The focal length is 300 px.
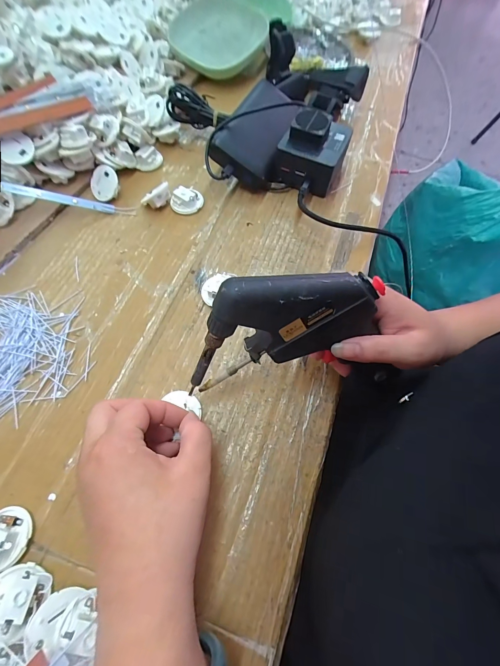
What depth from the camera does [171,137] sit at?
1.306 ft

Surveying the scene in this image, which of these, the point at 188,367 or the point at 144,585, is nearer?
the point at 144,585

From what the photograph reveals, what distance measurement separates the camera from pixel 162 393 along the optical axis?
265 mm

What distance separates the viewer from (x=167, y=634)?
0.139 meters

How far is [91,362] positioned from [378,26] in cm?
74.7

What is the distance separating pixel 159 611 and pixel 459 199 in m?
0.771

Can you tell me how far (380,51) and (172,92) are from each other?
1.376 feet

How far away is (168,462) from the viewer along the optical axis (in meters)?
0.184

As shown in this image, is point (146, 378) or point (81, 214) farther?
point (81, 214)

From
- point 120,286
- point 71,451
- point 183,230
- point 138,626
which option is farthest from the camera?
point 183,230

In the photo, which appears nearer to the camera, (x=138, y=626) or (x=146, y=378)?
(x=138, y=626)

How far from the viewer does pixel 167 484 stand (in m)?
0.167

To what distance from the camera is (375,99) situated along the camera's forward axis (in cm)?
45.9

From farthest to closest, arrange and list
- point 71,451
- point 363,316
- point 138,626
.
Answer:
point 71,451 → point 363,316 → point 138,626

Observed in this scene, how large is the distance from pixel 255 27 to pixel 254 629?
0.740 m

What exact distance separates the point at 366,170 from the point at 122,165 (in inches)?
12.25

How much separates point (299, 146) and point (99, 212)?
0.798 ft

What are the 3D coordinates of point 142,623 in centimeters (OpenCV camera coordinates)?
(-4.9, 13.4, 13.9)

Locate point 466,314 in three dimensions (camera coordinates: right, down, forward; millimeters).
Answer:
(197, -17, 273)

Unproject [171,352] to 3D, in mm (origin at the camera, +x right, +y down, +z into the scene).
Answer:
(-74, 19, 282)

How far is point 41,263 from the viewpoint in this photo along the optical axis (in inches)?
12.69

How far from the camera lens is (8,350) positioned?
271 mm

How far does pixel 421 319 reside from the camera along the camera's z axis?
0.751 ft
